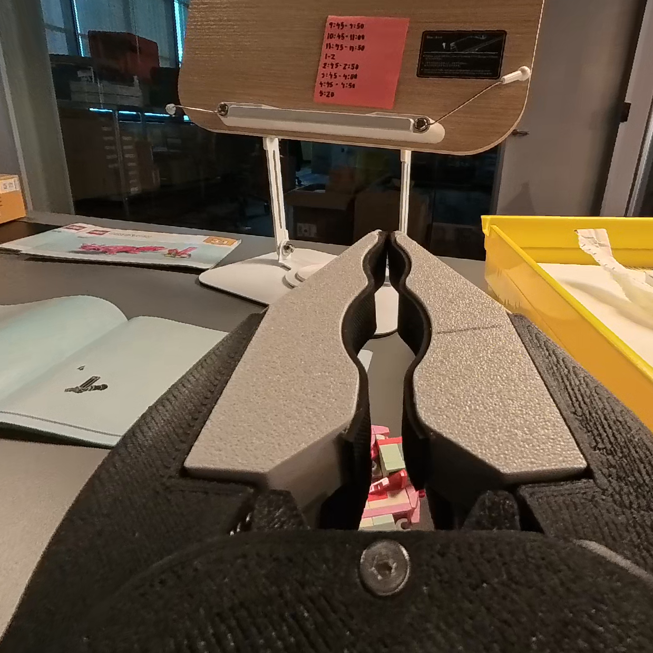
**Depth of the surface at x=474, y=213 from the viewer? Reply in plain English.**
The depth is 3.82 m.

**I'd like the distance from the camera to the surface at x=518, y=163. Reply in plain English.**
3.45 m.

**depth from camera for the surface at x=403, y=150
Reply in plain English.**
Around 0.36 m.

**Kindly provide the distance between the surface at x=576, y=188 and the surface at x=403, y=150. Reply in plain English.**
Somewhere around 3.92 m.

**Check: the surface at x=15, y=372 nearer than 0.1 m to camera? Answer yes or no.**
No.

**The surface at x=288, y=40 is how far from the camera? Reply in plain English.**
Estimated at 0.37 m.

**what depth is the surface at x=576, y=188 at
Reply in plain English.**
Looks like 3.40 m.

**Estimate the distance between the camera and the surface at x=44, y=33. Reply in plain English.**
About 3.06 m from the camera.

